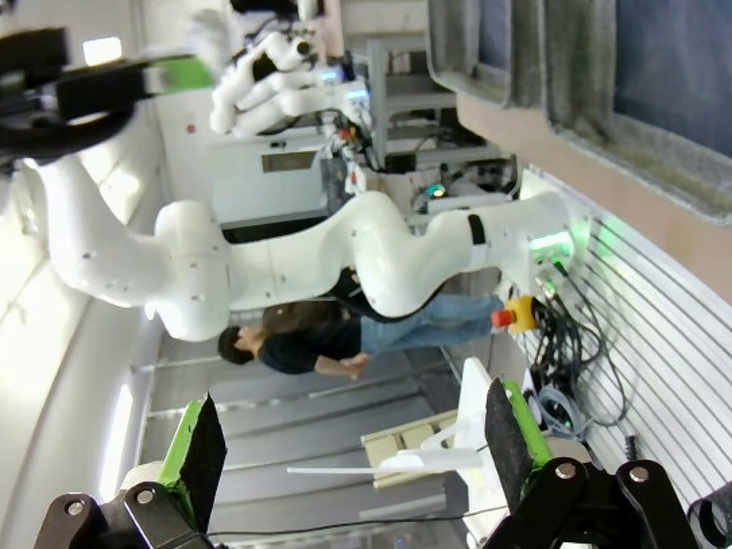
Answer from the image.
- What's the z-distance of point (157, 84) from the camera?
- ~11.0 in
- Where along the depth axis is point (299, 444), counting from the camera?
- ~138.7 in
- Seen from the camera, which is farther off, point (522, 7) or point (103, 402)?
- point (103, 402)
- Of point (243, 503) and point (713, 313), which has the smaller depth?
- point (713, 313)
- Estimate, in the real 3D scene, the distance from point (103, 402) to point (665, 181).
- ~123.9 in
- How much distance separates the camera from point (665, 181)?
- ~15.2 in
